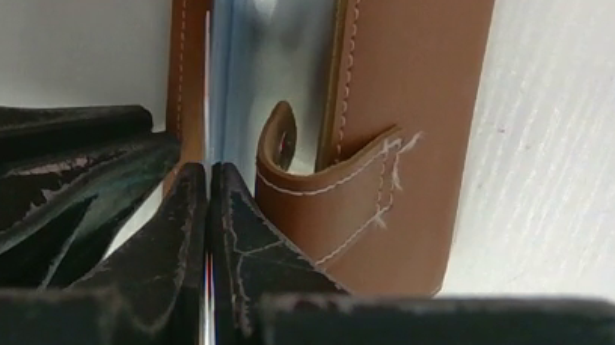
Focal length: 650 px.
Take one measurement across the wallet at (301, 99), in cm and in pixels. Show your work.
True span ≈ 8.4 cm
Edges: (168, 89), (472, 112)
Span in pixels = √((472 − 168)² + (112 − 89)²) = 305 px
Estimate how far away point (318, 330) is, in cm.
3.3
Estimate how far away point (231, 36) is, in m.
0.16
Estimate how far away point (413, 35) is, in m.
0.14
